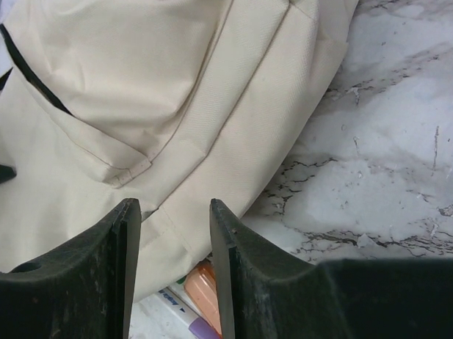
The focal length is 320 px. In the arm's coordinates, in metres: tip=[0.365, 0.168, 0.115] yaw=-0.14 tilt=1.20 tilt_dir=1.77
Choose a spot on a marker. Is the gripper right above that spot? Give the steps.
Marker: pixel (191, 320)
Going straight down, the gripper lands at: (270, 213)
Error right in the image ≈ -0.075 m
Error up in the image ≈ -0.084 m
Image right, in the arm's axes = (cos(yaw), sin(yaw)) = (cos(-0.14), sin(-0.14)) = (0.990, -0.140)
Image up, in the arm's axes = (-sin(yaw), cos(yaw)) = (0.140, 0.990)
Move = error right * image right + error up * image up = -0.075 * (0.990, -0.140) + (-0.084) * (0.140, 0.990) = (-0.086, -0.073) m
New position = tip + move = (0.365, 0.168) + (-0.086, -0.073) = (0.279, 0.095) m
Length of the move = sqrt((-0.086)^2 + (-0.073)^2) = 0.113 m
Lined up (within 0.02 m)? 0.113 >= 0.02, so no
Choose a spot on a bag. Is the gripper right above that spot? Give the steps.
Bag: pixel (150, 104)
Going straight down, the gripper lands at: (270, 213)
Error right in the image ≈ -0.056 m
Error up in the image ≈ 0.076 m
Image right, in the arm's axes = (cos(yaw), sin(yaw)) = (cos(-0.14), sin(-0.14)) = (0.990, -0.140)
Image up, in the arm's axes = (-sin(yaw), cos(yaw)) = (0.140, 0.990)
Move = error right * image right + error up * image up = -0.056 * (0.990, -0.140) + 0.076 * (0.140, 0.990) = (-0.045, 0.083) m
New position = tip + move = (0.365, 0.168) + (-0.045, 0.083) = (0.320, 0.251) m
Length of the move = sqrt((-0.045)^2 + 0.083^2) = 0.094 m
Lined up (within 0.02 m)? 0.094 >= 0.02, so no
